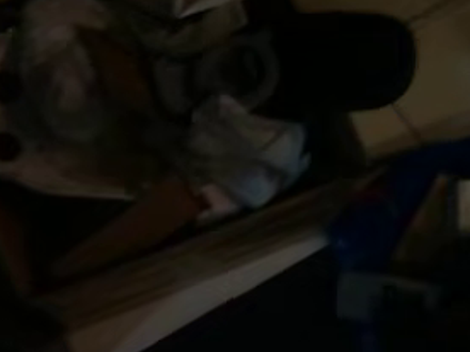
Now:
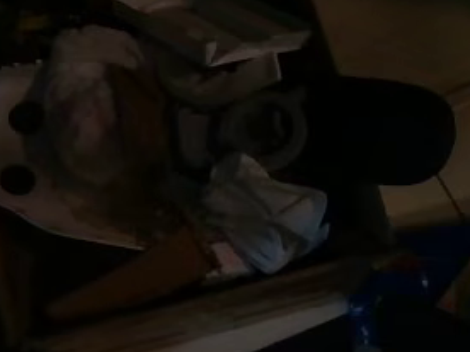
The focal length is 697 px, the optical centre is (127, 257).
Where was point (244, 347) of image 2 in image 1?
[234, 289]
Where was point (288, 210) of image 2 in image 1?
[268, 145]
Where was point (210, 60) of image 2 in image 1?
[179, 10]
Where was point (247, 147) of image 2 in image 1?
[224, 89]
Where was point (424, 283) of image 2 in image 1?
[393, 212]
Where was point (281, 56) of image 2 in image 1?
[245, 2]
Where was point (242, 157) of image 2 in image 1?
[221, 98]
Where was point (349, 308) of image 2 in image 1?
[329, 240]
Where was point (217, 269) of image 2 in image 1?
[207, 209]
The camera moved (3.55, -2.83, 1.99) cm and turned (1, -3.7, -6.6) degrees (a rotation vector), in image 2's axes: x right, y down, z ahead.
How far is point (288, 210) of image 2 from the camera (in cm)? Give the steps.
In image 1: (268, 145)
Lens distortion: small
Corrected for the turn = (268, 145) rotated by (-1, 3.7, 6.6) degrees = (327, 176)
Shift in x = 327 − 288 = 39 px
Pixels from centre = 327 − 127 = 200 px
Depth = (focal length × move right − pixels from centre × move ahead) ÷ shift = (697 × 3.55 − 200 × 1.99) ÷ 39 = (2474.35 − 398) ÷ 39 = 2076.35 ÷ 39 = 53.2 cm
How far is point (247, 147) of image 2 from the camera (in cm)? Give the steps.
In image 1: (224, 89)
Lens distortion: small
Corrected for the turn = (224, 89) rotated by (-1, 3.7, 6.6) degrees = (288, 115)
Shift in x = 288 − 247 = 41 px
Pixels from centre = 288 − 127 = 161 px
Depth = (focal length × move right − pixels from centre × move ahead) ÷ shift = (697 × 3.55 − 161 × 1.99) ÷ 41 = (2474.35 − 320.39) ÷ 41 = 2153.96 ÷ 41 = 52.5 cm
